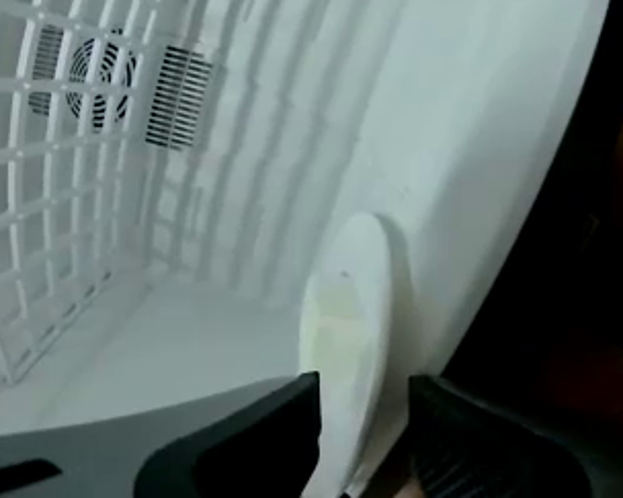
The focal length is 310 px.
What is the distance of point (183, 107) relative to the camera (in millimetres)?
246

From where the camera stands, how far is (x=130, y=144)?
0.247 meters

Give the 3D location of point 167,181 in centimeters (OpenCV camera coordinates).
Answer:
(-13.2, -5.9, 27.1)

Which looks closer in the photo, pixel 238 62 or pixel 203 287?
pixel 238 62

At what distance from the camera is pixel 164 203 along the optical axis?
280 millimetres

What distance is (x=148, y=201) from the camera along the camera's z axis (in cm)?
27.9

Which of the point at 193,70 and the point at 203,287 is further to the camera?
the point at 203,287

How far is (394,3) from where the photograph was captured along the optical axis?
0.195m

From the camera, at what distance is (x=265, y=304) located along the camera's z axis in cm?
31.2

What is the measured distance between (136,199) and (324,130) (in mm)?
185

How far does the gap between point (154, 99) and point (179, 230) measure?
12.0 centimetres

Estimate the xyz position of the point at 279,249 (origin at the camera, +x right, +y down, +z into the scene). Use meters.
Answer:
(-0.030, 0.000, 0.290)

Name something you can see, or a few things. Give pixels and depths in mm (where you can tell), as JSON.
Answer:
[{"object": "wire rack", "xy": [142, 46]}, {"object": "vent", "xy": [179, 99], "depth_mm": 243}, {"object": "white appliance", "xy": [511, 23]}, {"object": "plate", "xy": [347, 300]}]

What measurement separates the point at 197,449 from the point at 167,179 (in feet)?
0.855

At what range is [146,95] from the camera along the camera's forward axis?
9.27 inches

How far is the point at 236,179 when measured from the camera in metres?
0.268

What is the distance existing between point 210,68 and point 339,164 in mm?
136
